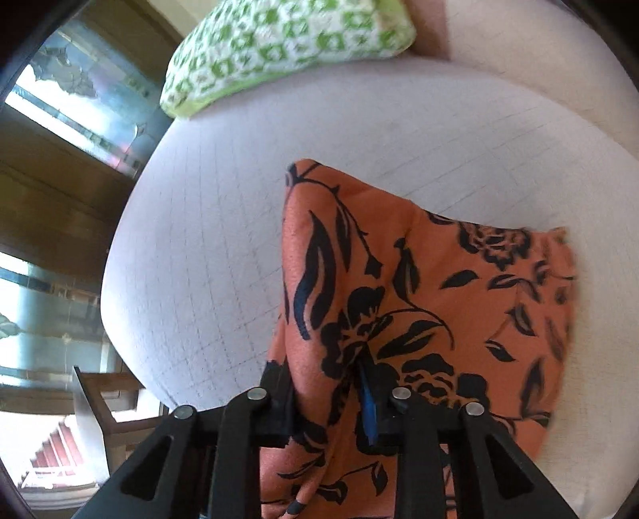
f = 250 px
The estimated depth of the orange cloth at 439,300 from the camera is 15.1 centimetres.
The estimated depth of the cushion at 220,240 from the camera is 28.0 centimetres.
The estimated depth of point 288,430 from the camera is 6.7 centimetres.
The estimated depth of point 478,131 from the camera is 22.0 centimetres.
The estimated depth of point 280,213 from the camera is 26.1 centimetres.
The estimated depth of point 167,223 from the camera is 33.9 centimetres.
